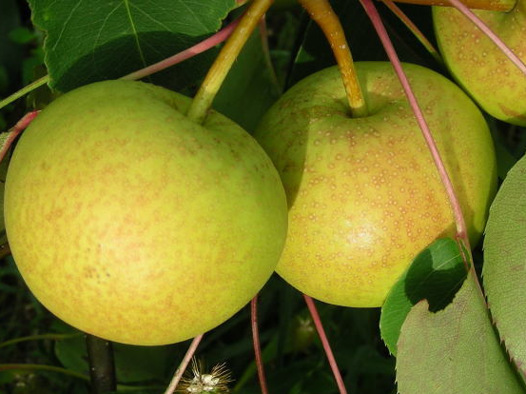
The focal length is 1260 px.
Q: From the camera's point of view, is the yellow-green pear seen at 142,213 more than 60 centimetres away? (Y/N)
A: N
Q: Distance from camera to the spot at pixel 318,109: does it exceed 75 centimetres? (Y/N)
A: N
Q: how far the spot at pixel 167,265 from the thin twig seen at 337,374
A: 8.7 centimetres
Q: How far is the thin twig seen at 337,374 from where the picture was taken?
A: 35.4 centimetres
Q: Straight-line distance, the fruit cluster seen at 311,161 to the yellow-green pear seen at 142,213?
A: 5.6 centimetres
Q: What's the camera's distance to the fruit cluster seen at 311,161?
A: 32.4 centimetres
